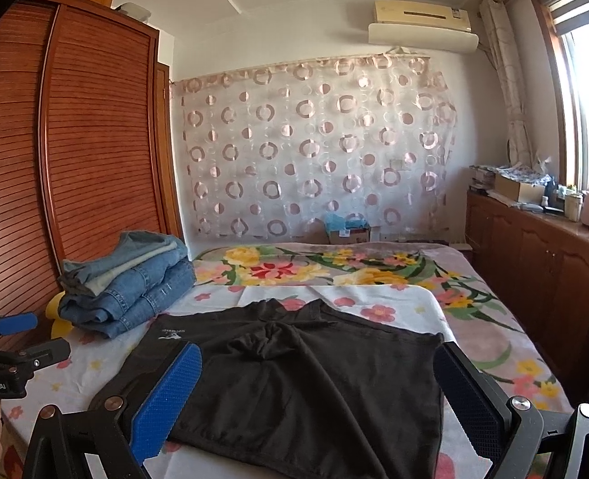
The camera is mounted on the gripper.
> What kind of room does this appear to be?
It appears to be a bedroom.
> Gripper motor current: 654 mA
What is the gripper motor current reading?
The gripper motor current is 654 mA.
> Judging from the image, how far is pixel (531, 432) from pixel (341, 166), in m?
2.31 m
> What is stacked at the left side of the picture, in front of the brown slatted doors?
Folded jeans and other clothes
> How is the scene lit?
Daylight from a window on the right
